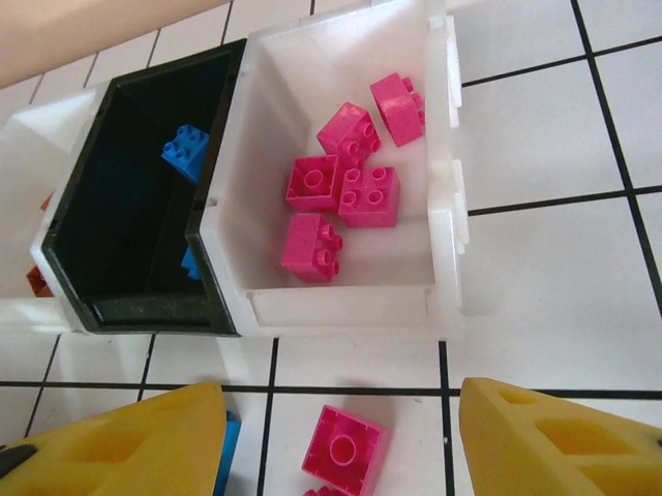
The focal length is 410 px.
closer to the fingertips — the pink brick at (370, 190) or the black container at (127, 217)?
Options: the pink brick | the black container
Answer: the pink brick
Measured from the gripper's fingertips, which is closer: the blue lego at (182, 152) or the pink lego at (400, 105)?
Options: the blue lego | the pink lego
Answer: the pink lego
